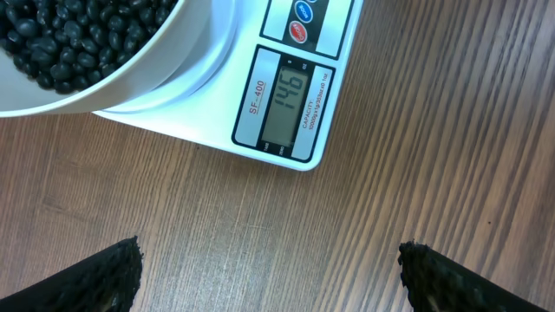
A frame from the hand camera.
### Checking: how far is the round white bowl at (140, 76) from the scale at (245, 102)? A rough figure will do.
about 79 millimeters

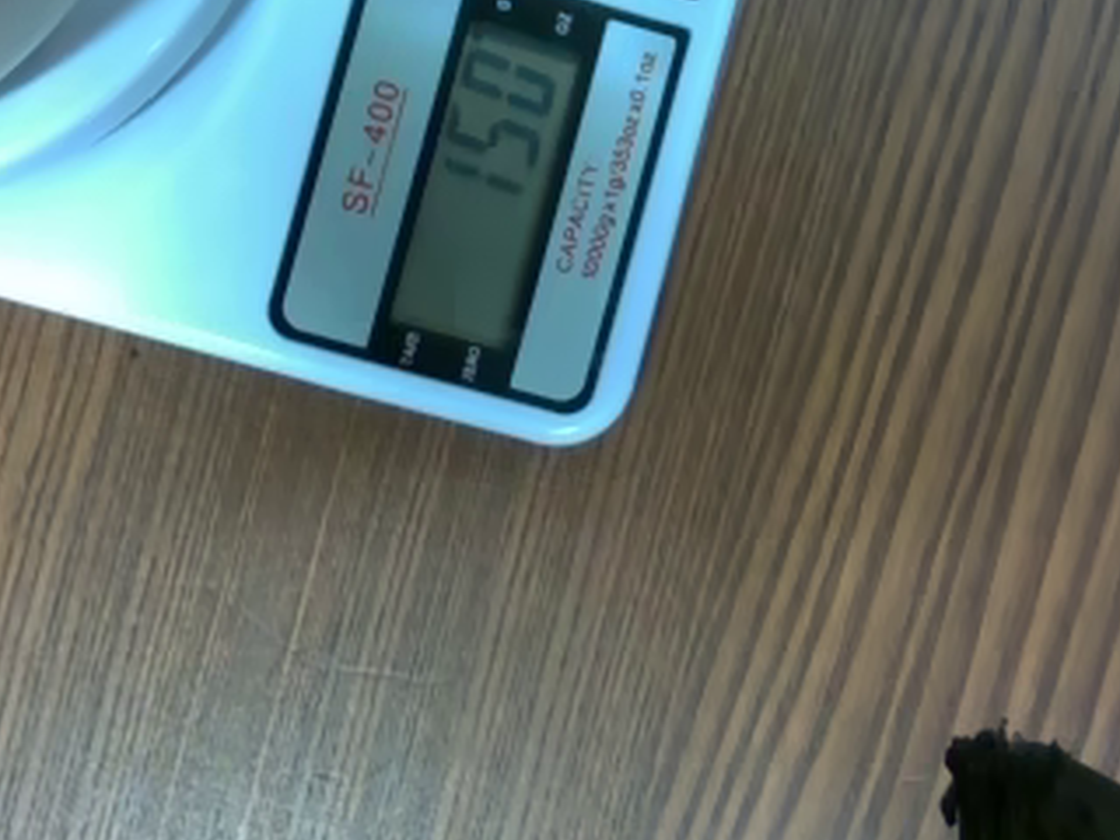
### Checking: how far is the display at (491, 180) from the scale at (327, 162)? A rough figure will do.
about 27 millimeters

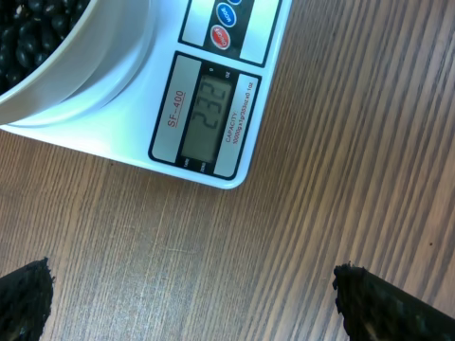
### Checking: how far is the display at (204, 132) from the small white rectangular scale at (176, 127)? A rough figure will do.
about 17 millimeters

